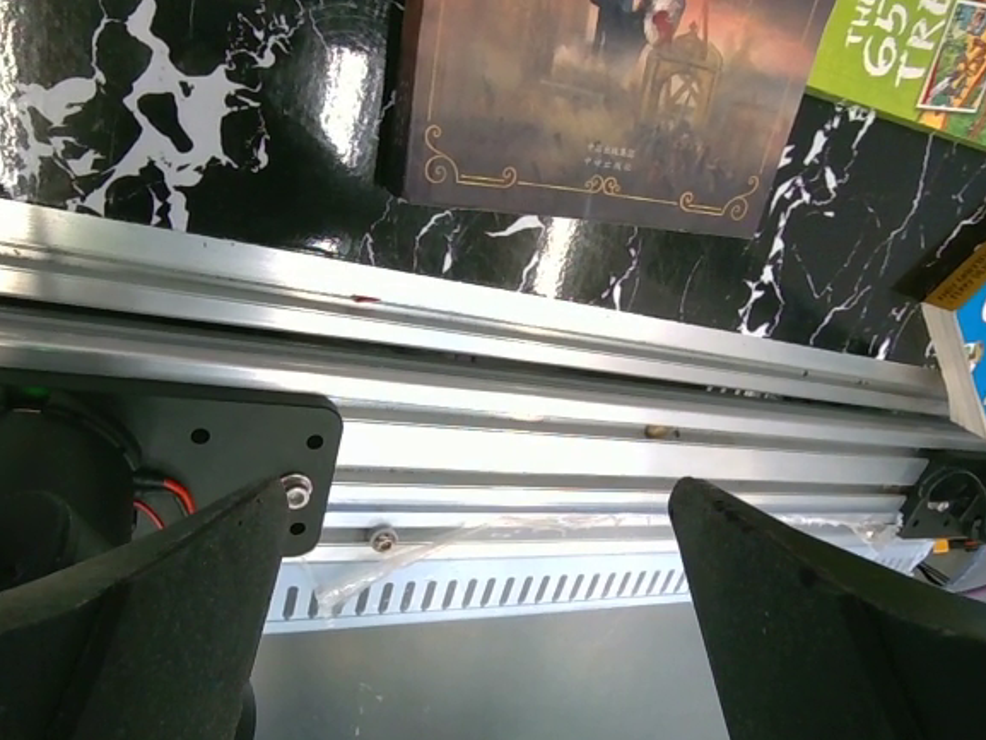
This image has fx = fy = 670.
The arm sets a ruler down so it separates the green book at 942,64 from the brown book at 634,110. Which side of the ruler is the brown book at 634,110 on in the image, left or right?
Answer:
Left
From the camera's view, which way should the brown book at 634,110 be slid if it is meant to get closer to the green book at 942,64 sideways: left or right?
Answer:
Right
